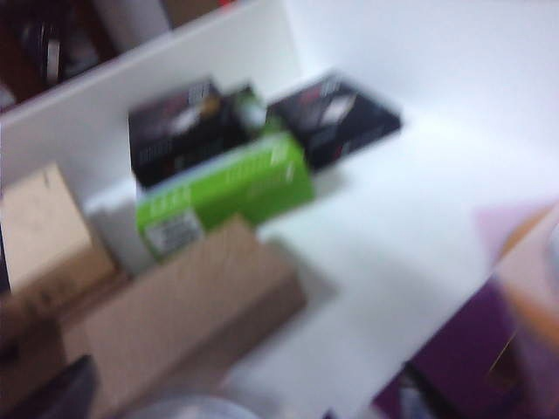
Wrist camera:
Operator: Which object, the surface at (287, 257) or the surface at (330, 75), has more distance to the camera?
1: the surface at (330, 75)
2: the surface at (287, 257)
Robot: 1
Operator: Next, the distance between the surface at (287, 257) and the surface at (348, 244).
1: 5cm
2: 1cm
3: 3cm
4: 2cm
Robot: 1
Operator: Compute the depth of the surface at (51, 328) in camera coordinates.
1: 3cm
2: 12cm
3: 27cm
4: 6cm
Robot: 3
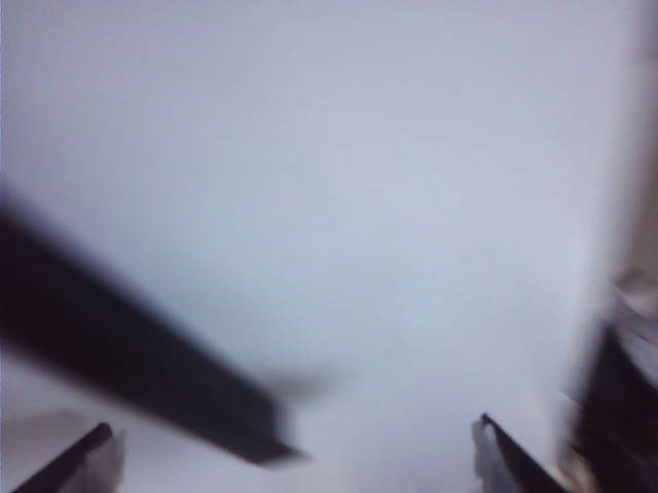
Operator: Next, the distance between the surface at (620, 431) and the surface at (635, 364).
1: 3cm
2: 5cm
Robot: 2
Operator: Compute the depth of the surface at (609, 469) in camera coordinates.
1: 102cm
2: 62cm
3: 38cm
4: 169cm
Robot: 3
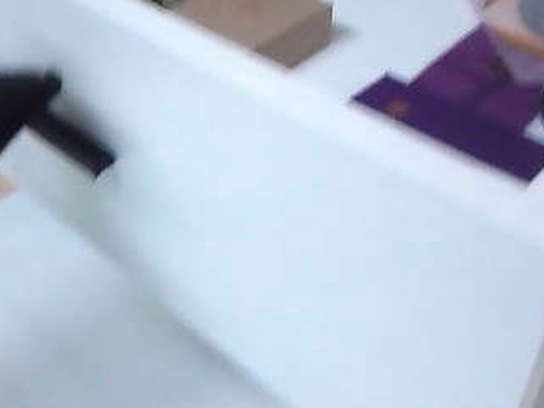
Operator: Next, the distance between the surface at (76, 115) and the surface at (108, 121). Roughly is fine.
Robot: 3cm
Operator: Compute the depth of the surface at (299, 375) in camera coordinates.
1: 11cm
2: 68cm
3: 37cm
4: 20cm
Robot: 3
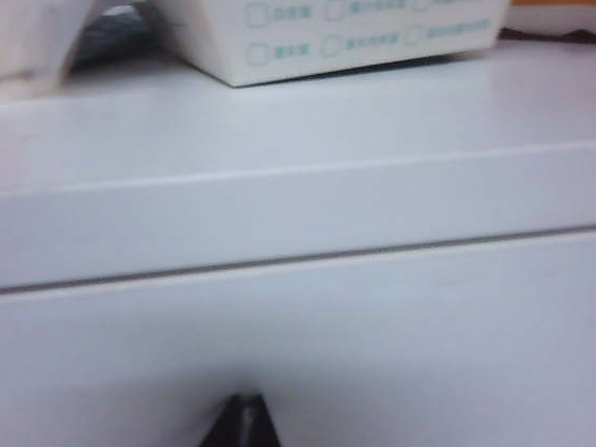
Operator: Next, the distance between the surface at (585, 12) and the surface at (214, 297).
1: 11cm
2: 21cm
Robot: 2
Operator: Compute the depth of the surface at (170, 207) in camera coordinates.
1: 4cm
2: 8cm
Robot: 2
